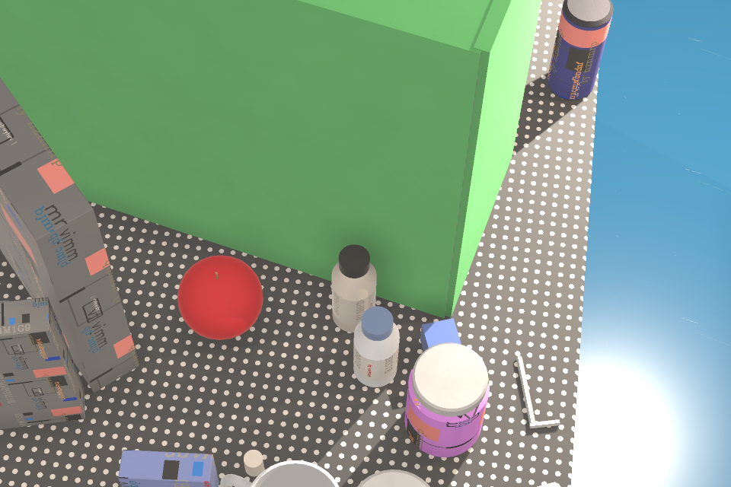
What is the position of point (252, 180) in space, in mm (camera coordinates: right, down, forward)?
(-107, -60, 1275)

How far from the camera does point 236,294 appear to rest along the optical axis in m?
1.296

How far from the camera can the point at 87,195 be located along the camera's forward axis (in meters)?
1.424

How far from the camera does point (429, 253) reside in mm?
1270

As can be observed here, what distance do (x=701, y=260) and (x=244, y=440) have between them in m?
1.065

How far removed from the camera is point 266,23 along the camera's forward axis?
1.064 m

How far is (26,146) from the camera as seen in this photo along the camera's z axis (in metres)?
1.115

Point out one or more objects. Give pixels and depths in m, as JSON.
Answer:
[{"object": "bottle", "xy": [376, 348], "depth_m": 1.261}, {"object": "box", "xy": [167, 469], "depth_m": 1.204}]

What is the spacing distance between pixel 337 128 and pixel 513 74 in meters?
0.180

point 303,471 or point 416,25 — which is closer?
point 416,25

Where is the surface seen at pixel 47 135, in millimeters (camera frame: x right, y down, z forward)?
(-319, -109, 1345)

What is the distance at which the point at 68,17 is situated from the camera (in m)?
1.157

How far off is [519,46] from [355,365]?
1.156 ft

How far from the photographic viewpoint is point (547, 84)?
152.3 cm

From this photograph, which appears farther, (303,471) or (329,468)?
(329,468)

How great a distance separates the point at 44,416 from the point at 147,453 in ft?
0.444

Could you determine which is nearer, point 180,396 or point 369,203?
point 369,203

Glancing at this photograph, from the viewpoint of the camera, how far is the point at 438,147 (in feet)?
3.679
